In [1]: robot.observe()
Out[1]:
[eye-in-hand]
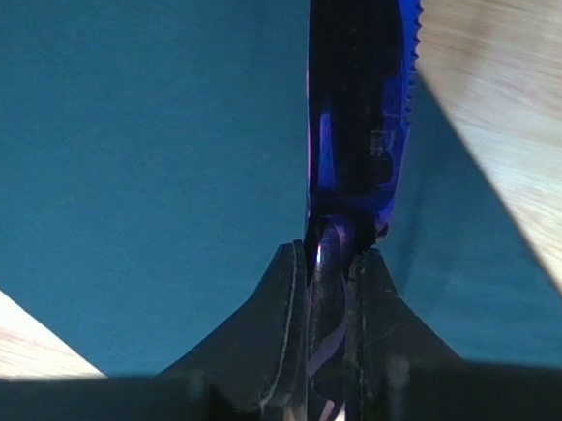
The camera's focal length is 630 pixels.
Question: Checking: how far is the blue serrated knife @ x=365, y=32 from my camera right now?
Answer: 4.3in

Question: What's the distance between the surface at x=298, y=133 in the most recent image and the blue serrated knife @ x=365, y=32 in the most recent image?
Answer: 2.5in

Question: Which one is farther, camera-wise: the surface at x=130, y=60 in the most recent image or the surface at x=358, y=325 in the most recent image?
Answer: The surface at x=130, y=60 in the most recent image

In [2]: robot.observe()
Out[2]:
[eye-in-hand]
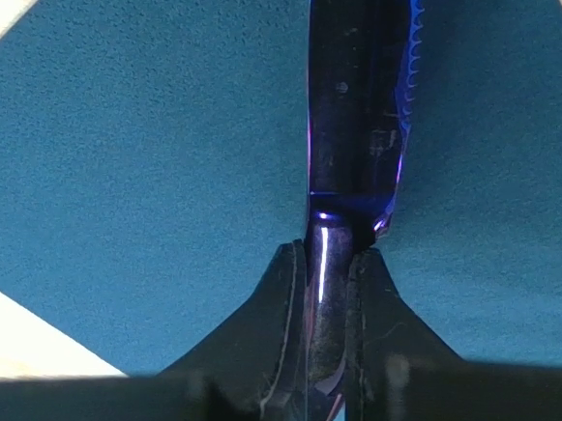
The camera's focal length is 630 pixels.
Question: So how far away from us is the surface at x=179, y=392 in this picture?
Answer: 1.4in

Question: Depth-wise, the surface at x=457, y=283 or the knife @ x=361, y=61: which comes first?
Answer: The knife @ x=361, y=61

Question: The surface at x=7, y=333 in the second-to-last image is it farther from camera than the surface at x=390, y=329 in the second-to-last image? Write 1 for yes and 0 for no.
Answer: 1

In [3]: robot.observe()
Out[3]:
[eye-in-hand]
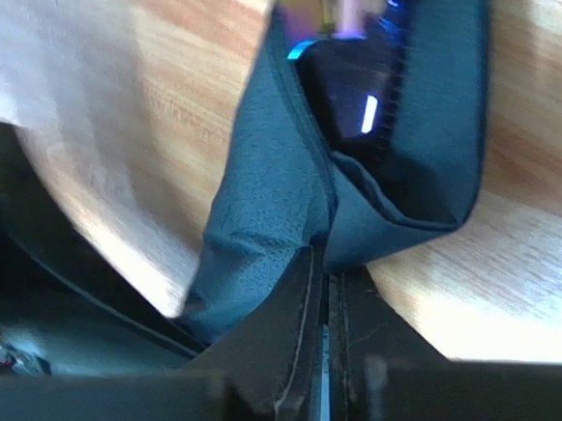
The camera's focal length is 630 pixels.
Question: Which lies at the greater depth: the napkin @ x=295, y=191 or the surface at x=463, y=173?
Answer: The napkin @ x=295, y=191

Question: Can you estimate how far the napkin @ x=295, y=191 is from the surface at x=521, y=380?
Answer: 4.2in

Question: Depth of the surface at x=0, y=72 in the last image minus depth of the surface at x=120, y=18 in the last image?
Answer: 2.4in

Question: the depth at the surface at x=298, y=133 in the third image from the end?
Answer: 6.7in

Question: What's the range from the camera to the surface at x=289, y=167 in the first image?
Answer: 7.1in

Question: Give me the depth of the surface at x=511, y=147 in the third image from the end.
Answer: 6.1in

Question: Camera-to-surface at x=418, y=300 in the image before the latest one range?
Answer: 6.8in

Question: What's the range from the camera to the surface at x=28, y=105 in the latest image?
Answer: 8.3in

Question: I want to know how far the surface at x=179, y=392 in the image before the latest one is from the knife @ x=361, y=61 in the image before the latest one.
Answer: 3.4in

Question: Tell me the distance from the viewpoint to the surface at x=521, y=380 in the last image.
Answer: 1.3in

